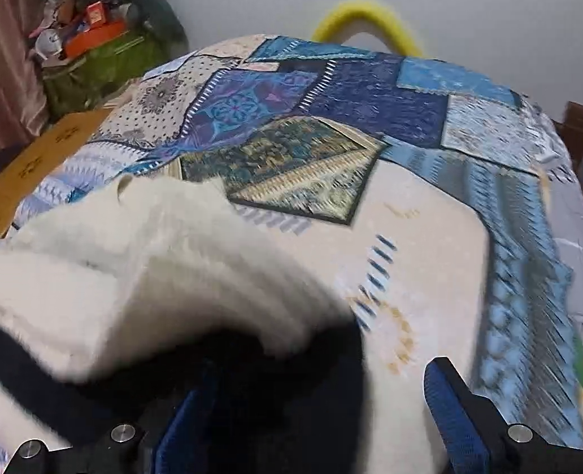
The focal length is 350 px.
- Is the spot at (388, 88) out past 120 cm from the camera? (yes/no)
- no
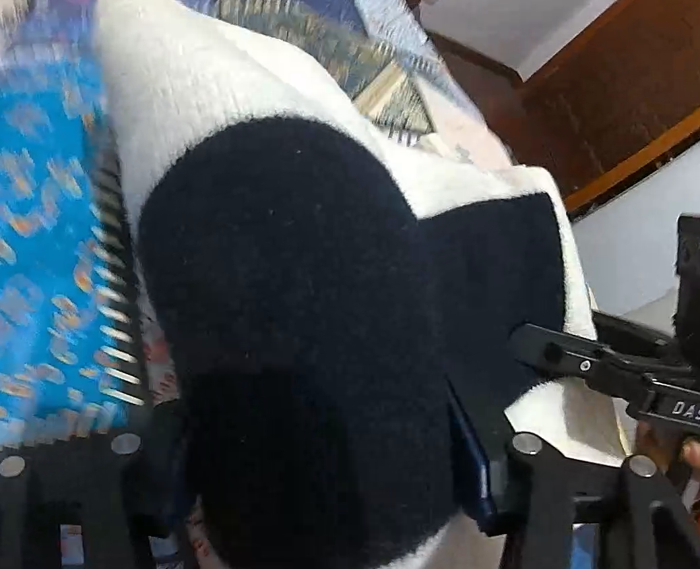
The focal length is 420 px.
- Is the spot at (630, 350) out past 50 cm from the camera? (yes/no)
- no
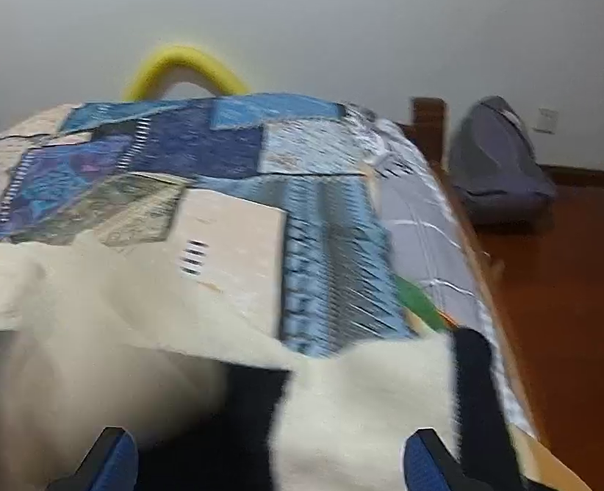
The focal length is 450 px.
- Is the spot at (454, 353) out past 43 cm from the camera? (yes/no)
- no
